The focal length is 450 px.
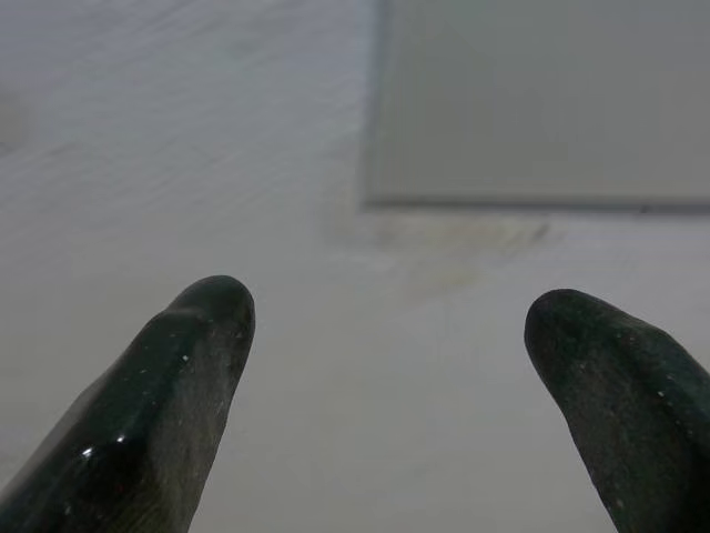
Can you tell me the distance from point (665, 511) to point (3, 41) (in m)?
0.22

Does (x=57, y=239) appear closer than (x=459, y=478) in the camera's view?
Yes

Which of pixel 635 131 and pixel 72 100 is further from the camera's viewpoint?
pixel 635 131

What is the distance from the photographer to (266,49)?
16.7cm

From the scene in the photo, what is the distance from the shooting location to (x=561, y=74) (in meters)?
0.19

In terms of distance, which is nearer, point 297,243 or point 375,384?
point 297,243

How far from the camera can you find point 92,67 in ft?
0.53

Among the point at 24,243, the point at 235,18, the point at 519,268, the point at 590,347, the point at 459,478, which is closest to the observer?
the point at 590,347

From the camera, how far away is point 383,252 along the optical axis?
22.0 cm

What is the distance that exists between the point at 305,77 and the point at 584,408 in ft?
0.49

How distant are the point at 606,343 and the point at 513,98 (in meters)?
0.14

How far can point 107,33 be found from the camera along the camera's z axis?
15.6 cm

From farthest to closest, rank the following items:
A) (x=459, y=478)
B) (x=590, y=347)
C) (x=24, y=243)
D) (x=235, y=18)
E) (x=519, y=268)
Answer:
1. (x=459, y=478)
2. (x=519, y=268)
3. (x=24, y=243)
4. (x=235, y=18)
5. (x=590, y=347)

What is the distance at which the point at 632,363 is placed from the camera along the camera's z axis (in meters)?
0.07

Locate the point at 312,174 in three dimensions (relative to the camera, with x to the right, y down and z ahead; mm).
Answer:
(-20, -39, 194)

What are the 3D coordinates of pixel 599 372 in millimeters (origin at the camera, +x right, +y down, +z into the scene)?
(41, 18, 75)

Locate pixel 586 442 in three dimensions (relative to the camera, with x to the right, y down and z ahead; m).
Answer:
(0.041, 0.032, 0.080)

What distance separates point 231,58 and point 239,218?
0.07 metres

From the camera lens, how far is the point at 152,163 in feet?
0.59

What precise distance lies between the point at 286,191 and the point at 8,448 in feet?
0.68

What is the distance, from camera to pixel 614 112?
0.663 feet

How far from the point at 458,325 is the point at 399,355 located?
37 mm

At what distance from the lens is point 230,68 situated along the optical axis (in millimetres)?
168
